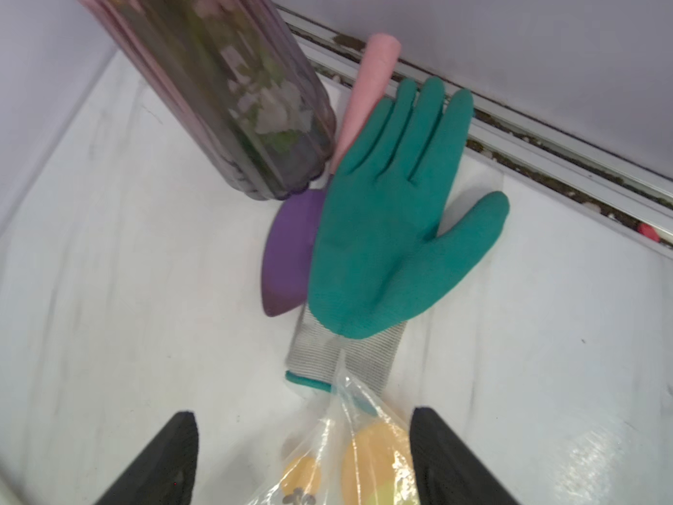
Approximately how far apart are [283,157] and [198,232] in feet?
0.39

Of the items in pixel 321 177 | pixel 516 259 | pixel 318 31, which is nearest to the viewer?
pixel 516 259

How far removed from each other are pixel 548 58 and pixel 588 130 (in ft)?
0.19

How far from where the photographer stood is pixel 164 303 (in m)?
0.28

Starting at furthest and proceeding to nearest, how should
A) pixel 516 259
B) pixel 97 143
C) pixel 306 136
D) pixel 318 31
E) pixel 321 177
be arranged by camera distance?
pixel 97 143 > pixel 318 31 > pixel 321 177 > pixel 516 259 > pixel 306 136

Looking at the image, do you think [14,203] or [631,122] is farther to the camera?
[14,203]

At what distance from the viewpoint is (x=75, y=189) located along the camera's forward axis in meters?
0.31

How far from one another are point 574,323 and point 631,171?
0.10 m

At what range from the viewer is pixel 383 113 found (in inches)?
9.50

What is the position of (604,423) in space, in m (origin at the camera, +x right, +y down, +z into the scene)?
(0.159, 0.095, 0.218)

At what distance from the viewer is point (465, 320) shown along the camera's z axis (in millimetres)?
239

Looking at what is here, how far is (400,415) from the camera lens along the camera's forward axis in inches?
9.30

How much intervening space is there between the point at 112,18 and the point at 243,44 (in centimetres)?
5.2

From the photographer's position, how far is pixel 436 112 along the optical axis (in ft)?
0.80

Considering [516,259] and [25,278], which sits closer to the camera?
[516,259]

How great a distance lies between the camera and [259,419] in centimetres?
25.0

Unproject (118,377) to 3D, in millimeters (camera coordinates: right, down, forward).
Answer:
(-196, 105, 274)

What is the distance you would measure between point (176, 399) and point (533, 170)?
0.32m

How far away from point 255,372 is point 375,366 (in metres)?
0.10

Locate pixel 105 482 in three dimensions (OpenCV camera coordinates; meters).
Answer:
(-0.198, 0.183, 0.261)

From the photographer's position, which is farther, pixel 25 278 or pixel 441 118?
pixel 25 278

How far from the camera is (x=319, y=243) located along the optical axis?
236 mm

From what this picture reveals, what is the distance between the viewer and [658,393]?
0.22m
